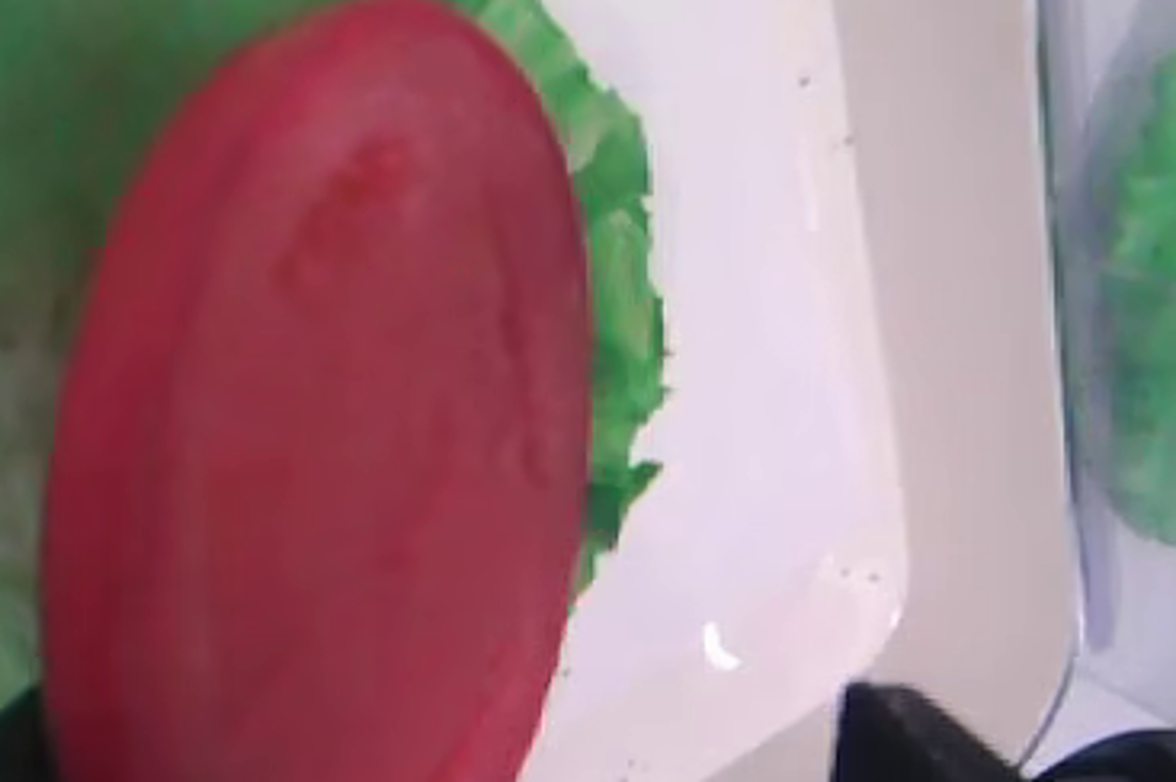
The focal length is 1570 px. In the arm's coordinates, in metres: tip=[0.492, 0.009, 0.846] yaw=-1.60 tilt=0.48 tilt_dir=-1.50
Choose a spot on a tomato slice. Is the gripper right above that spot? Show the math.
Tomato slice: at (318, 491)
Spot straight below the gripper: (434, 696)
Gap right in the picture ≈ -0.012 m
Gap up in the picture ≈ 0.022 m
Picture right, in the arm's axes = (cos(yaw), sin(yaw)) = (cos(-1.60), sin(-1.60)) = (-0.029, -1.000)
Picture up, in the arm's axes = (-sin(yaw), cos(yaw)) = (1.000, -0.029)
Move = gap right × picture right + gap up × picture up = -0.012 × (-0.029, -1.000) + 0.022 × (1.000, -0.029) = (0.022, 0.011) m
New position = tip + move = (0.492, 0.009) + (0.022, 0.011) = (0.514, 0.020) m
Distance to move = √(0.022² + 0.011²) = 0.025 m
Lined up (within 0.02 m)? 0.025 ≥ 0.02, so no
